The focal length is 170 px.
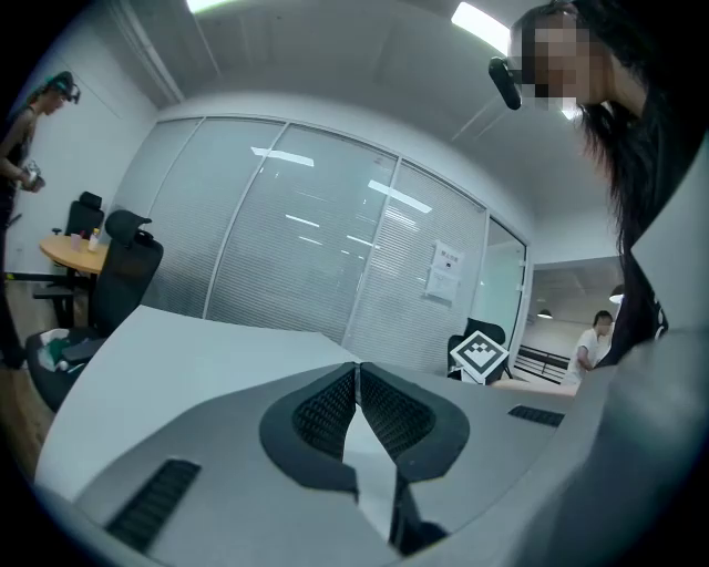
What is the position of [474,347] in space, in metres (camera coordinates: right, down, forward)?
(0.191, 0.105, 0.225)

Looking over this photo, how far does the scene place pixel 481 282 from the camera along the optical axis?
1437mm

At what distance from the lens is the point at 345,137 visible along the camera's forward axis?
1201mm

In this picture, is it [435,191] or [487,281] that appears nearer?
[435,191]

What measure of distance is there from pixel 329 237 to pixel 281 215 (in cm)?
39.1

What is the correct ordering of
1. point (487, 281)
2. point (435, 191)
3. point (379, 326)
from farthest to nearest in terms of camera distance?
point (487, 281), point (435, 191), point (379, 326)

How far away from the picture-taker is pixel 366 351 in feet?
3.990

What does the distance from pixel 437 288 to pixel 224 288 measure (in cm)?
166.7

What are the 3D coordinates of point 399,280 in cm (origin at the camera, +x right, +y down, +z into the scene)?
(33.8, -1.1, 127.1)

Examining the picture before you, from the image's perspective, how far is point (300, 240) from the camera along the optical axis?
3.749 ft

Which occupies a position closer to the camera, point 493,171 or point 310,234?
point 310,234

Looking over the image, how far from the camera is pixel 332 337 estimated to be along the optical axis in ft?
3.855

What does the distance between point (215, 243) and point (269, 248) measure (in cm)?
44.6

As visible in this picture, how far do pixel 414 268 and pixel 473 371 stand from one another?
116.6cm

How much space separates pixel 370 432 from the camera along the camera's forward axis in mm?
359

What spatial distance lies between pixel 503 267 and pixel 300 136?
2.478 meters

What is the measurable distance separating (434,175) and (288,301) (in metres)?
1.691

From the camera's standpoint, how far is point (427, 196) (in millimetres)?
1335

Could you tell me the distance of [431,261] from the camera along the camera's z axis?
132.6 centimetres

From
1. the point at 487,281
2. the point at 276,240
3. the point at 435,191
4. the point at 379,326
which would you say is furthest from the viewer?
the point at 487,281

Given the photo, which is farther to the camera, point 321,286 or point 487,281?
point 487,281

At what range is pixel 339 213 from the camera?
119.5cm

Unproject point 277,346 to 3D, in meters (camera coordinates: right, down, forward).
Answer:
(-0.343, 0.281, 0.669)
